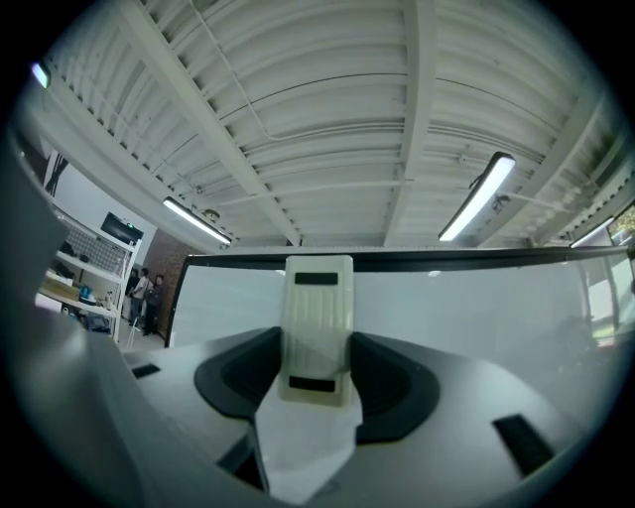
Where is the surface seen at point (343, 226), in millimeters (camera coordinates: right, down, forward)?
(441, -378, 2316)

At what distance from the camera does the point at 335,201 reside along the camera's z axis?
182.8cm

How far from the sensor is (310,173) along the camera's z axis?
145.8 cm

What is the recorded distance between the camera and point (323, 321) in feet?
0.313

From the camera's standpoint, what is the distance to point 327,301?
99 mm

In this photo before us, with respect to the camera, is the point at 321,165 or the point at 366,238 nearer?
the point at 321,165

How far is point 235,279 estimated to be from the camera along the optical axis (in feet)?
0.623

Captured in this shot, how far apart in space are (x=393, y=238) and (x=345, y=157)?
1564 mm

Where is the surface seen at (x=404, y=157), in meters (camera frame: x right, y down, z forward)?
(0.731, -0.773, 1.014)

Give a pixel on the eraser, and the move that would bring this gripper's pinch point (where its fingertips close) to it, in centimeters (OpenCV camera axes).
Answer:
(318,326), offset (0.9, -0.1, -1.2)

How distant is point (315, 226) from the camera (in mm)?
2422

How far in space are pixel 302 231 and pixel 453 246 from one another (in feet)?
8.701

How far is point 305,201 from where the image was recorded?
6.247 feet

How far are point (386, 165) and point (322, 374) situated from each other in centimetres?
160.9

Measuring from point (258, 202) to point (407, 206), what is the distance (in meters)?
1.839

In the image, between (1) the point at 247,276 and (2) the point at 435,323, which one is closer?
(2) the point at 435,323

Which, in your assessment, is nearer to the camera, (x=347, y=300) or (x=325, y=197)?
(x=347, y=300)

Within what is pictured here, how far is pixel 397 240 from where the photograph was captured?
2.303 m
